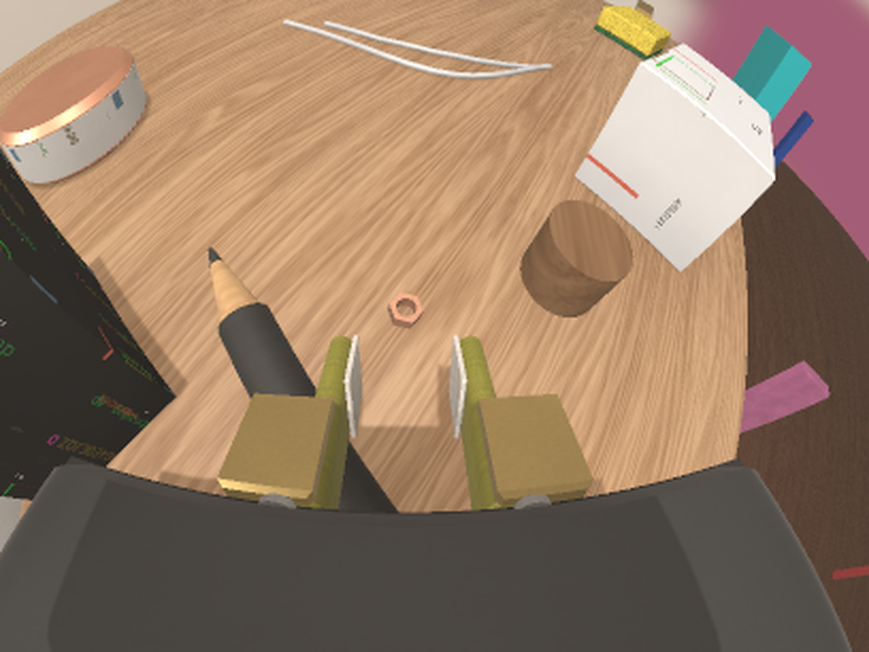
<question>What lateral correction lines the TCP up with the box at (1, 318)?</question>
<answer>6.5 centimetres left, roughly.</answer>
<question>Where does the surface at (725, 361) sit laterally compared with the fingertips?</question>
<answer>Around 15.0 centimetres right.</answer>
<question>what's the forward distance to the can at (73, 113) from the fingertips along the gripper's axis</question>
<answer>Looks like 5.4 centimetres.</answer>
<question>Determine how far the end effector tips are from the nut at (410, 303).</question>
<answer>3.1 centimetres from the fingertips.</answer>
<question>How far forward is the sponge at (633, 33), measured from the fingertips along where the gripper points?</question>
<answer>About 30.9 centimetres, forward only.</answer>
